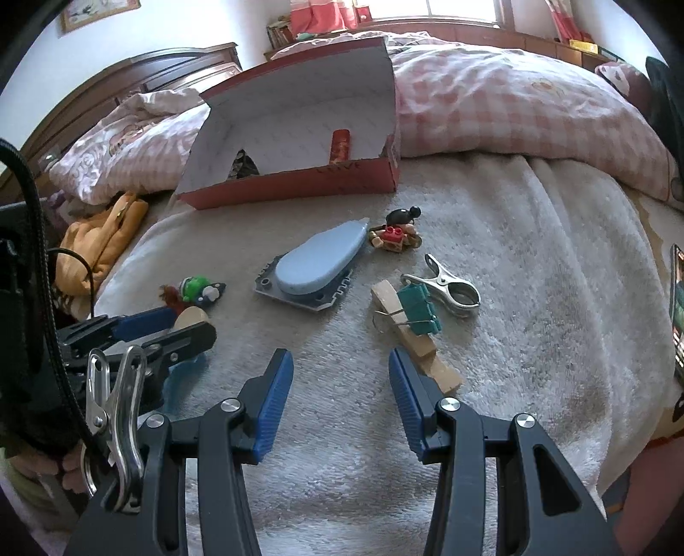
- How far into the scene is the surface at column 309, row 202, counting from the camera?
- From the lens, the surface at column 309, row 202 is about 25.3 cm away.
- distance from the surface at column 172, row 371 to the surface at column 210, row 83?
- The Euclidean distance from the surface at column 172, row 371 to the surface at column 210, row 83 measures 183.8 cm.
- What's the camera depth reading for the surface at column 467, row 131?
- Along the camera's viewing axis, the surface at column 467, row 131 is 22.6 cm out.
- How far apart are the surface at column 309, row 202 and the surface at column 467, row 131 in real space, point to point?
- The real-world distance between the surface at column 309, row 202 and the surface at column 467, row 131 is approximately 19.0 cm.
- depth from camera for the surface at column 172, row 156
- The camera sees the surface at column 172, row 156 at a depth of 36.3 cm.
- Looking at this photo, what's the depth of the surface at column 287, row 261?
- The camera sees the surface at column 287, row 261 at a depth of 17.0 cm.
- From this vantage point, how far off is the surface at column 210, row 83?
- In this image, the depth of the surface at column 210, row 83 is roughly 114.7 cm.
